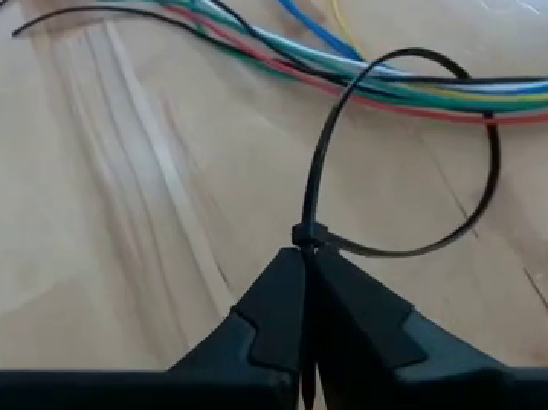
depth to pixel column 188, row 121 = 22.2 cm
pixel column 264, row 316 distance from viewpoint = 7.3 cm
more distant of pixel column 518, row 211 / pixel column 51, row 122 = pixel column 51, row 122
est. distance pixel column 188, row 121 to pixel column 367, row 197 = 8.8 cm
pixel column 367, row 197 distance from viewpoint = 18.7 cm
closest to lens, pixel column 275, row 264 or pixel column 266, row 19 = pixel column 275, row 264
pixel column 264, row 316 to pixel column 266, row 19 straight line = 19.8 cm
